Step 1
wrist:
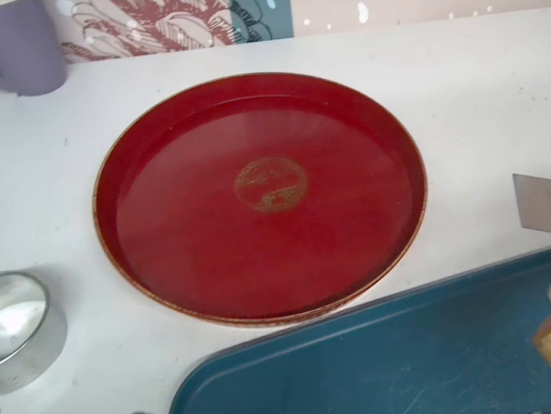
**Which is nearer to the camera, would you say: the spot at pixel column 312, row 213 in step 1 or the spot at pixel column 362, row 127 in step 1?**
The spot at pixel column 312, row 213 in step 1.

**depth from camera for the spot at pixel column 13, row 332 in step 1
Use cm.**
Roughly 33.1 cm.

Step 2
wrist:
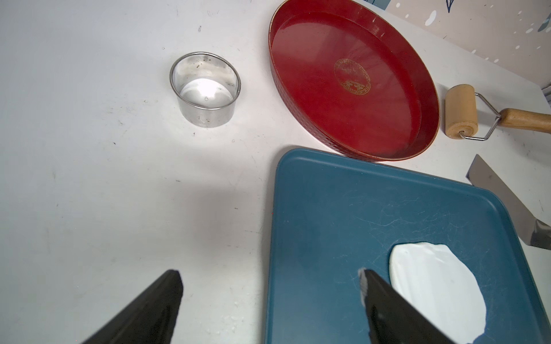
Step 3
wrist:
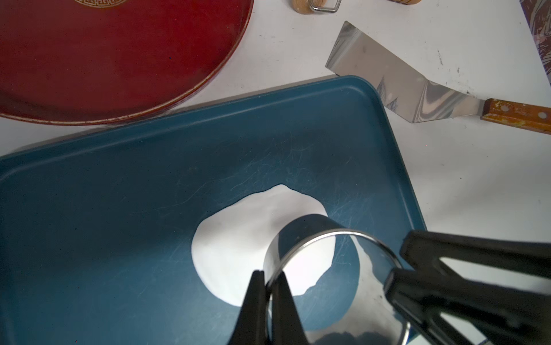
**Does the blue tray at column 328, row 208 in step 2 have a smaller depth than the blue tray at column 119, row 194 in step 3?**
No.

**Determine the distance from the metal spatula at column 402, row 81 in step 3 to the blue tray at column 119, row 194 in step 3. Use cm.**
Roughly 34.4 cm.

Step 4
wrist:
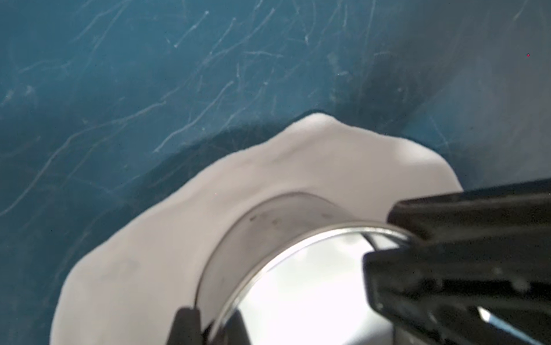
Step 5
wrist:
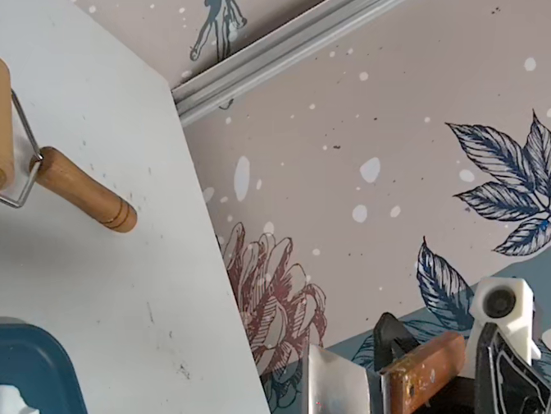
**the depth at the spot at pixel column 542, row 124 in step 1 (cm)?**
Roughly 44.5 cm.

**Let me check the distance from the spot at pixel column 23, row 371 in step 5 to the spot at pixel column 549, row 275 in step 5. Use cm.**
Roughly 61.3 cm.

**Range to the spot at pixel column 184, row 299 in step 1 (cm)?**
Roughly 33.3 cm.

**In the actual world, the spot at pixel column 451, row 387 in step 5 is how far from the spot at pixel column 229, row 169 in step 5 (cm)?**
Roughly 63.7 cm.

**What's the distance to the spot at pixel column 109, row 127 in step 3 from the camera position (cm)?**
Roughly 17.6 cm.

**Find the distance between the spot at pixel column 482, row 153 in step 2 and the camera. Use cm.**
Roughly 35.9 cm.

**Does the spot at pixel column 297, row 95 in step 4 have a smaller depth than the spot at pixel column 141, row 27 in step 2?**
Yes.

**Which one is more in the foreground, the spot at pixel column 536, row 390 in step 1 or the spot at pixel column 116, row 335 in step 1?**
The spot at pixel column 536, row 390 in step 1.

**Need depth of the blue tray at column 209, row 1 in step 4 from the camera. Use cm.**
Roughly 10.8 cm.

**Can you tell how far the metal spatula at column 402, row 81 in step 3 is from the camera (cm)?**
Roughly 25.6 cm.

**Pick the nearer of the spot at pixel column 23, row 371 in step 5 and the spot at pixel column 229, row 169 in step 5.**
The spot at pixel column 23, row 371 in step 5.

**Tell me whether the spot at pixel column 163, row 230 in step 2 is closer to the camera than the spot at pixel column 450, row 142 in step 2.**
Yes.

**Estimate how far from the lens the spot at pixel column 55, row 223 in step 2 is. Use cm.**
Roughly 15.9 cm.

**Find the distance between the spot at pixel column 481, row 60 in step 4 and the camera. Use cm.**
Roughly 14.3 cm.

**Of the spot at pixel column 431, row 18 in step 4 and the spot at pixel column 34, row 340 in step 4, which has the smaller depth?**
The spot at pixel column 34, row 340 in step 4.

